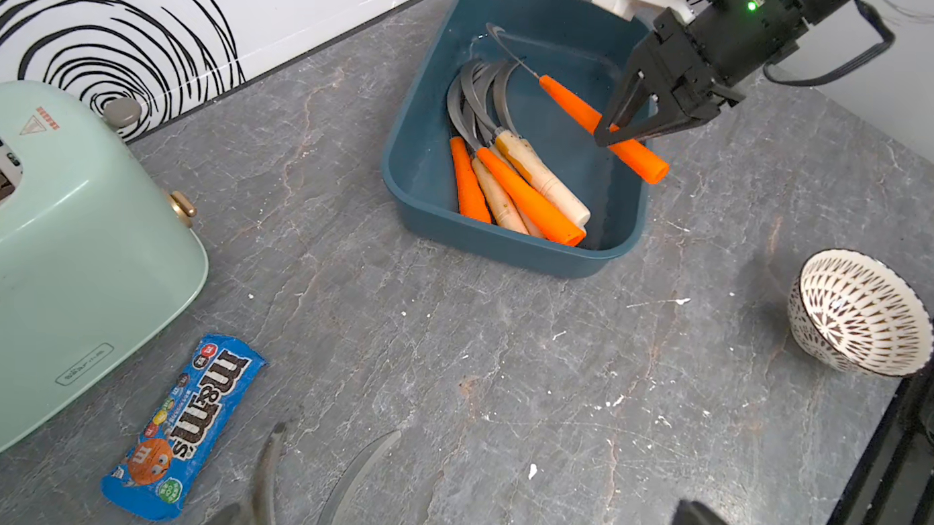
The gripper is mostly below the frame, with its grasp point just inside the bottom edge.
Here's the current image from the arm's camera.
Query: How much does the wrist need to advance for the fingertips to be even with the orange-handled sickle at (472, 199)? Use metres. Return JSON.
Result: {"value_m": 0.380}
Query: Is the orange-handled sickle at (472, 199) further left than the gripper is? Return JSON.
Result: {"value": false}
